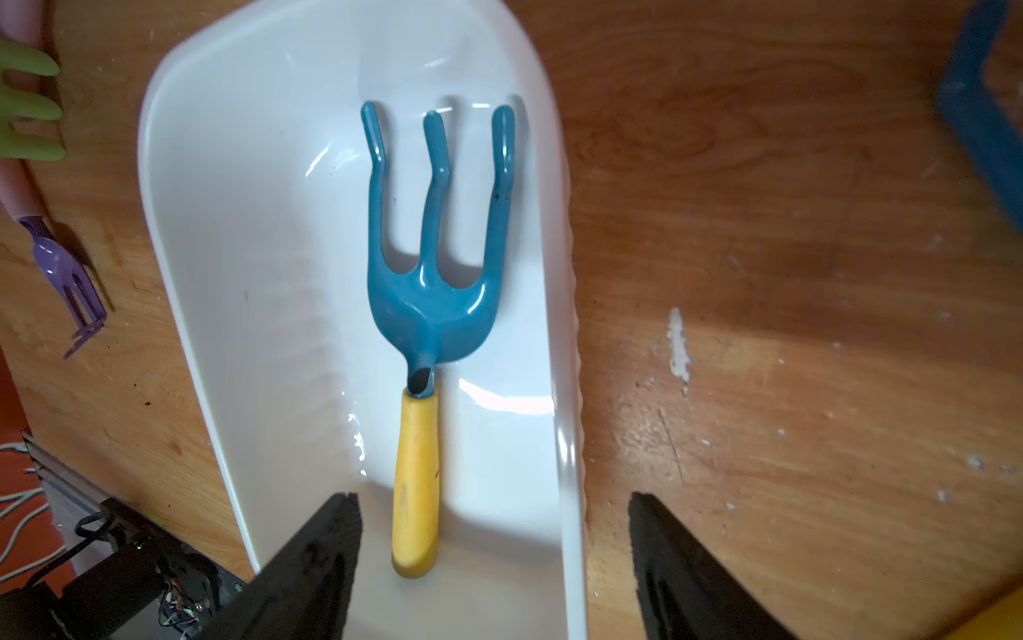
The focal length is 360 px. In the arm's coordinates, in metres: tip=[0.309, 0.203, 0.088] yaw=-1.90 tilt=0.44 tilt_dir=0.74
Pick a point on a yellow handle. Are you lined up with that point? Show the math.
Yellow handle: at (417, 474)
Where the gripper would land: (566, 392)
Gap right in the picture ≈ -0.067 m
Gap up in the picture ≈ -0.043 m
Picture right, in the arm's axes = (cos(yaw), sin(yaw)) = (cos(-1.90), sin(-1.90)) = (-0.323, -0.946)
Picture up, in the arm's axes = (-sin(yaw), cos(yaw)) = (0.946, -0.323)
Move = gap right * picture right + gap up * picture up = -0.067 * (-0.323, -0.946) + (-0.043) * (0.946, -0.323) = (-0.019, 0.077) m
Target = tip + move = (0.309, 0.203) + (-0.019, 0.077) = (0.290, 0.280) m
Distance to move = sqrt((-0.019)^2 + 0.077^2) = 0.079 m
Lined up (within 0.02 m)? 0.079 >= 0.02, so no
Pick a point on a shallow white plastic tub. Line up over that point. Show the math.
Shallow white plastic tub: at (253, 156)
Where the gripper would land: (566, 392)
Gap right in the picture ≈ -0.141 m
Gap up in the picture ≈ 0.095 m
Picture right, in the arm's axes = (cos(yaw), sin(yaw)) = (cos(-1.90), sin(-1.90)) = (-0.323, -0.946)
Picture up, in the arm's axes = (-sin(yaw), cos(yaw)) = (0.946, -0.323)
Move = gap right * picture right + gap up * picture up = -0.141 * (-0.323, -0.946) + 0.095 * (0.946, -0.323) = (0.135, 0.103) m
Target = tip + move = (0.309, 0.203) + (0.135, 0.103) = (0.444, 0.306) m
Distance to move = sqrt(0.135^2 + 0.103^2) = 0.170 m
Lined up before the move (within 0.02 m)? 0.170 >= 0.02, so no
